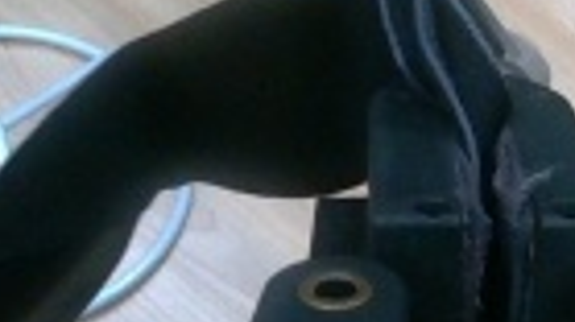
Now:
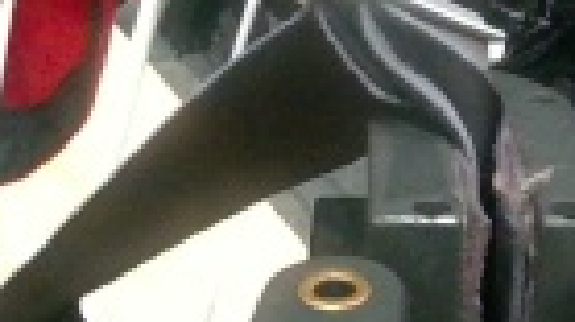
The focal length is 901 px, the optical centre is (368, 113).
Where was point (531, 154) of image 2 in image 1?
on the gripper
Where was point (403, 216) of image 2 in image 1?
on the gripper
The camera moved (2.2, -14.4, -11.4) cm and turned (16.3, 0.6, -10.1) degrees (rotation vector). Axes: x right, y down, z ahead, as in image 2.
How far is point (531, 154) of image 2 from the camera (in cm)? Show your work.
Match in image 1: it moves with the camera, so can't triangulate
Estimated depth ≈ 9.1 cm
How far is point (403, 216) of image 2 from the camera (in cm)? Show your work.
Match in image 1: it moves with the camera, so can't triangulate
Estimated depth ≈ 8.2 cm
